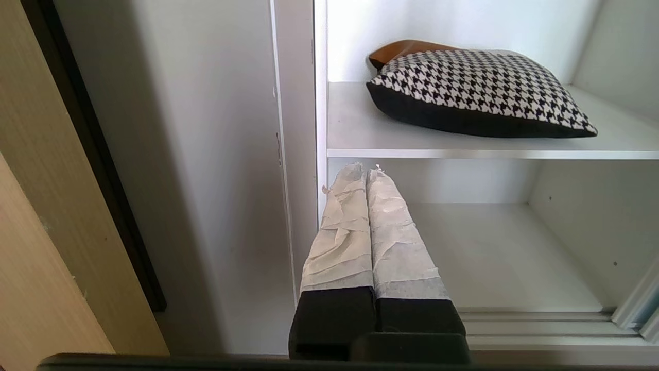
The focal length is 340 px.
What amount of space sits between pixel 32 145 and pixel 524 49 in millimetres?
1117

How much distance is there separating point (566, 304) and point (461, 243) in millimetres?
303

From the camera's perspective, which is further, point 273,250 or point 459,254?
point 459,254

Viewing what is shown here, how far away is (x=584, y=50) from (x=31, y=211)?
1.267 m

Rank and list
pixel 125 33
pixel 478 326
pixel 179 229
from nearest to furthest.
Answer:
pixel 125 33 → pixel 179 229 → pixel 478 326

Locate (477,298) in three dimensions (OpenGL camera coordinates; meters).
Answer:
(0.396, -0.282, -0.883)

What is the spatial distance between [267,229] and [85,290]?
0.358m

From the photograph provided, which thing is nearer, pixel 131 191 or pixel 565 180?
pixel 131 191

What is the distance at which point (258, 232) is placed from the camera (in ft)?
1.896

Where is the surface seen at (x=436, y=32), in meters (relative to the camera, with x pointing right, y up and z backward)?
(0.306, 0.442, -0.934)

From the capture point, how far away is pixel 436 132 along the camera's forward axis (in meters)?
0.690

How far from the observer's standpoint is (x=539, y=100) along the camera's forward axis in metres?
0.614

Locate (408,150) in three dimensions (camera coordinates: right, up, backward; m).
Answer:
(0.146, 0.072, -0.606)

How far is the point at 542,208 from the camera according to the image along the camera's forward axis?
45.01 inches

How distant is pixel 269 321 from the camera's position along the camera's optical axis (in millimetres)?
710

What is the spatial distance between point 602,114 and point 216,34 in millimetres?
878

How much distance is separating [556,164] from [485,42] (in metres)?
0.452

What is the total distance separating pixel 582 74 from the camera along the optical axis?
97.4cm

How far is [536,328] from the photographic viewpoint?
805 millimetres

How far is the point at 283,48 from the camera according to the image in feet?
1.386

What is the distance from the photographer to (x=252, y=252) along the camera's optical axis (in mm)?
602

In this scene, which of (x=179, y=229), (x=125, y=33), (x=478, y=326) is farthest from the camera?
(x=478, y=326)

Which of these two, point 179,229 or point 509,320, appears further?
point 509,320
